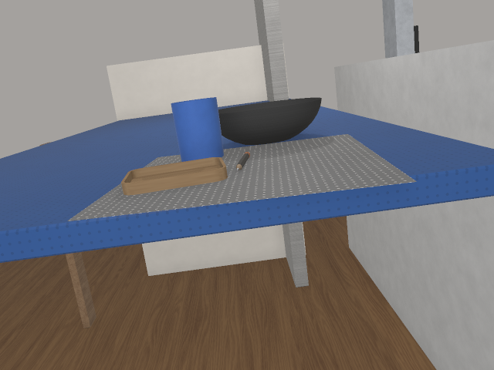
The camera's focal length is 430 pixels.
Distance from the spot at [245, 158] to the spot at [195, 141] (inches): 3.5
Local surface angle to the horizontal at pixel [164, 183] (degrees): 89
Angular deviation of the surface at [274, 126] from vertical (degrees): 38
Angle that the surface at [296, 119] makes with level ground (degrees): 57
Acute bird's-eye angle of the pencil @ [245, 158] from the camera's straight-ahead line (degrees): 9
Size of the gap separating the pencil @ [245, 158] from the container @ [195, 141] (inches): 1.8
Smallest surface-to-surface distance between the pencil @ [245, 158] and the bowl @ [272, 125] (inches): 2.7
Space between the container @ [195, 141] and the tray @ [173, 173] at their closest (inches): 2.1
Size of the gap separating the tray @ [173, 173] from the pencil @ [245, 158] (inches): 0.5
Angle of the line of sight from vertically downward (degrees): 77
